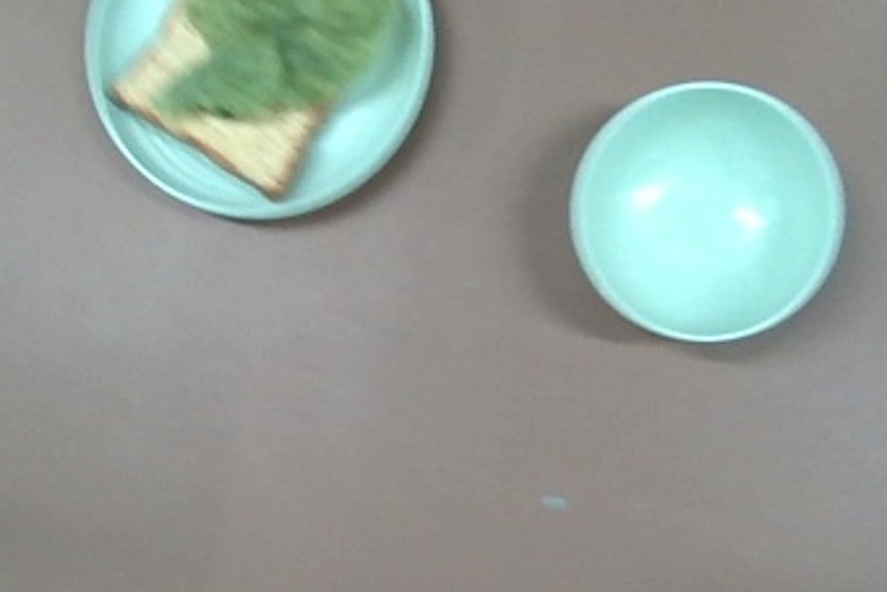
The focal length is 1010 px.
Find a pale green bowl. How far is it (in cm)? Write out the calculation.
Pixel: (705, 209)
Edge pixels: (572, 212), (843, 212)
Apparent span = 843 − 572 = 271 px
True span ≈ 13.9 cm
Depth = focal length × true span ÷ apparent span = 1010 × 13.9 ÷ 271 = 51.8 cm
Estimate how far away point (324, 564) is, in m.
0.59
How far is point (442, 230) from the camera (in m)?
0.59
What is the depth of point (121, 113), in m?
0.59
